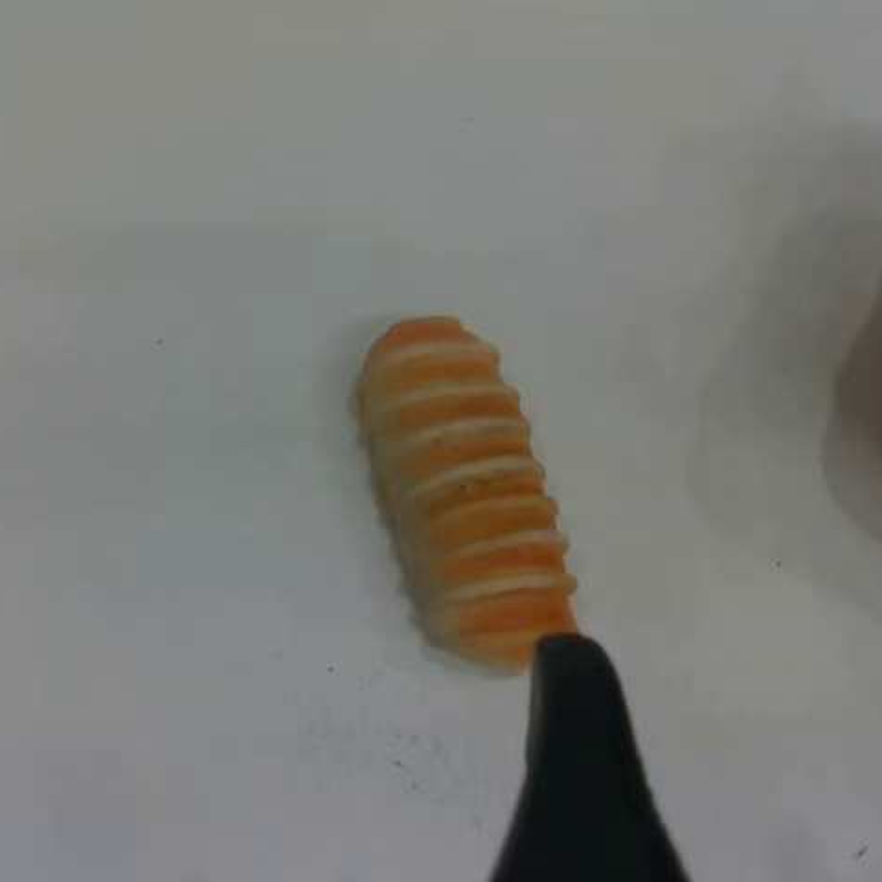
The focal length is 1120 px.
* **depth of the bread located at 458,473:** 15.0 inches
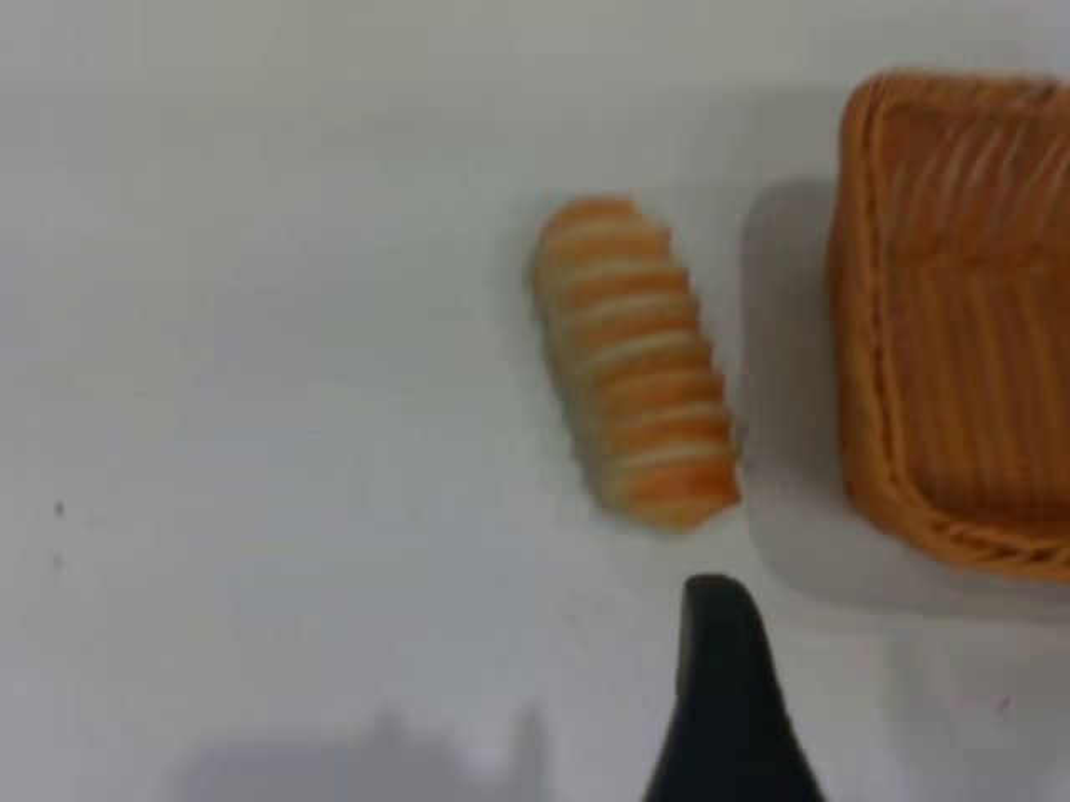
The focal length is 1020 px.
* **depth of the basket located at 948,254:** 17.2 inches
